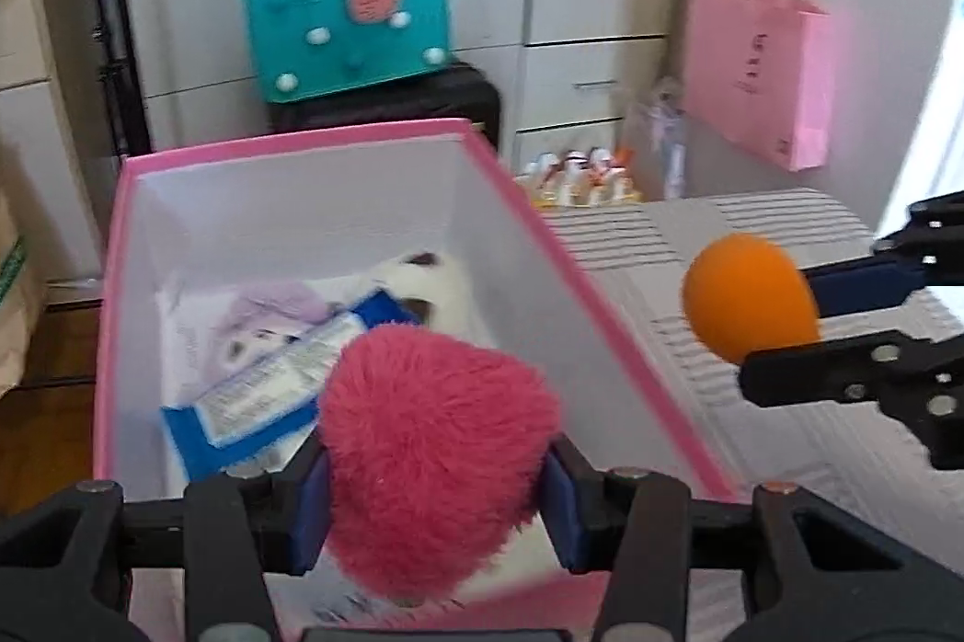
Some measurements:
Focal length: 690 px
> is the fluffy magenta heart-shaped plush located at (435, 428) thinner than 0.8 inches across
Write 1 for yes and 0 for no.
0
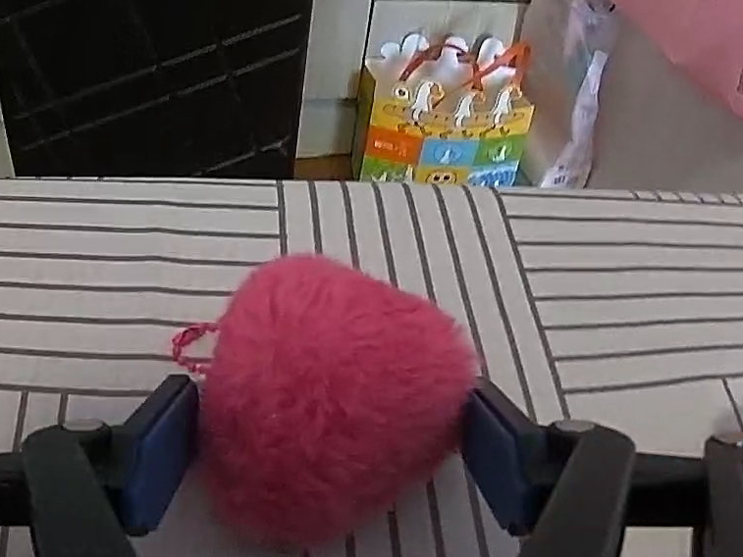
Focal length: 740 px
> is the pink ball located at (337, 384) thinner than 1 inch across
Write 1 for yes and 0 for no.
0
